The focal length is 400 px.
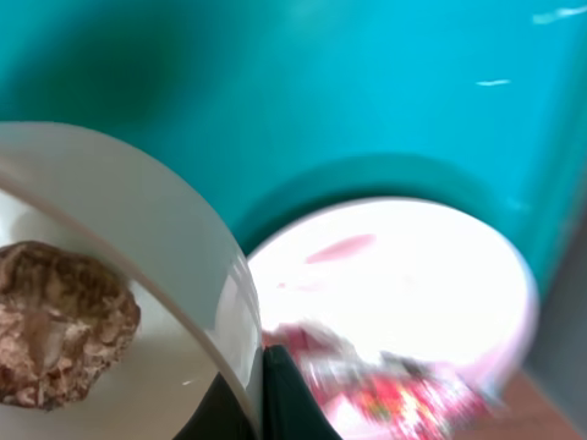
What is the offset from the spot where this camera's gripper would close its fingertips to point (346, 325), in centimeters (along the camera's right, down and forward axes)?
(4.2, 3.3, 16.1)

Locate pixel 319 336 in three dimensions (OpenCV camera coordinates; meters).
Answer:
(0.014, 0.065, 0.222)

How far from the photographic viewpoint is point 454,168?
22.1cm

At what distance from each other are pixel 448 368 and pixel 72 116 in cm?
27.6

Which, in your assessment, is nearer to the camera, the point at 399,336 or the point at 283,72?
the point at 283,72

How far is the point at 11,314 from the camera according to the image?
3.79 inches

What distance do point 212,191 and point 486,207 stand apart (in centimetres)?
15.4

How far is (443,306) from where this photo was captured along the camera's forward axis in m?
0.258

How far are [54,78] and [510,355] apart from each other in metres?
0.306

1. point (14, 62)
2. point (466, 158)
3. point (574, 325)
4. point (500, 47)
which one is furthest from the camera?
point (574, 325)

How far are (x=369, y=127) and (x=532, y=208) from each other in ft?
0.354

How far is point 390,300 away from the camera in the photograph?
9.89 inches

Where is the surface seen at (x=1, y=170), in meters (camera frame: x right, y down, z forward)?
(-0.041, -0.007, 0.052)

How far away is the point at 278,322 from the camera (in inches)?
9.31

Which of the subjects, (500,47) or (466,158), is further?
(466,158)

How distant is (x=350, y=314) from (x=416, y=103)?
130mm

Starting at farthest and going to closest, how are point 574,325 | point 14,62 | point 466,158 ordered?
1. point 574,325
2. point 466,158
3. point 14,62

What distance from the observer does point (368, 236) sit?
0.722 feet

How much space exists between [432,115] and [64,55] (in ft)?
0.584

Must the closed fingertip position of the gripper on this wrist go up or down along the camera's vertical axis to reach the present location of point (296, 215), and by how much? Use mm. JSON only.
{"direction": "up", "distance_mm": 36}

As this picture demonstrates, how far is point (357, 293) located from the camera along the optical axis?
0.246m

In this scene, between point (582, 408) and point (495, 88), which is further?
point (582, 408)

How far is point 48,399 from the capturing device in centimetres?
10.2

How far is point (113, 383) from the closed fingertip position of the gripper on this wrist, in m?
0.055

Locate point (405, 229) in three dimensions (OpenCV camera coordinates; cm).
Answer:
(6.0, 0.5, 21.9)

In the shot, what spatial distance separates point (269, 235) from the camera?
0.736 feet

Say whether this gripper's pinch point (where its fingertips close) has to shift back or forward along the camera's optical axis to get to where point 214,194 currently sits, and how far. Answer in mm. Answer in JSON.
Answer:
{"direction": "forward", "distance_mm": 115}
